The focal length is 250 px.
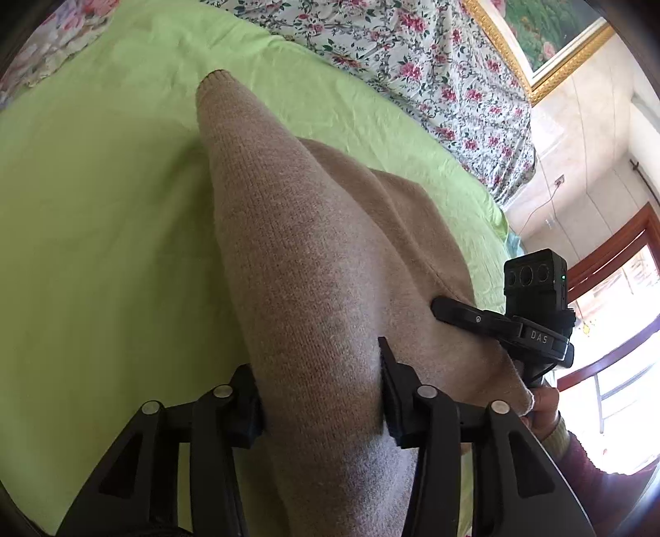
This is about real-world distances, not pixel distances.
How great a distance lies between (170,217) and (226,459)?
0.493 feet

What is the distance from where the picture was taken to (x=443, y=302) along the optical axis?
6.92 inches

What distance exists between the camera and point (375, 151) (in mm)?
404

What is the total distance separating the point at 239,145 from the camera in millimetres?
103

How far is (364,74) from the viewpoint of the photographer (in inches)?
14.10

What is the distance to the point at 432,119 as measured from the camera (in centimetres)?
45.7

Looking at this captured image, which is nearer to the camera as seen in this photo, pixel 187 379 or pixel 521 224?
pixel 187 379

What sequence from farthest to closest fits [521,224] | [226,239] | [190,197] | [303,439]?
1. [521,224]
2. [190,197]
3. [226,239]
4. [303,439]

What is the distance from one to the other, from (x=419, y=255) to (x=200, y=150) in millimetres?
205

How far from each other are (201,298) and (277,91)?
33.7cm

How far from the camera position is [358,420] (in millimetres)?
75

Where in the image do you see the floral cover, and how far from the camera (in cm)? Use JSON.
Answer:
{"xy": [413, 70], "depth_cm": 34.7}

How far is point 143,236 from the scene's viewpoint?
128 mm

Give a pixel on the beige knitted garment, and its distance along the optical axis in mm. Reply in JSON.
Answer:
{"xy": [305, 264], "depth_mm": 90}

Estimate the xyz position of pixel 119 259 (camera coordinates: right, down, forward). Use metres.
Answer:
(-0.120, -0.011, 0.113)

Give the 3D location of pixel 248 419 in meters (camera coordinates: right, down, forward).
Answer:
(-0.024, 0.044, 0.068)

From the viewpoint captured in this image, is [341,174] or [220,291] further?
[341,174]

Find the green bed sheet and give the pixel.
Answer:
(95, 231)

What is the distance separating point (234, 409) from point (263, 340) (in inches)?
1.02

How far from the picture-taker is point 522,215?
1389 mm
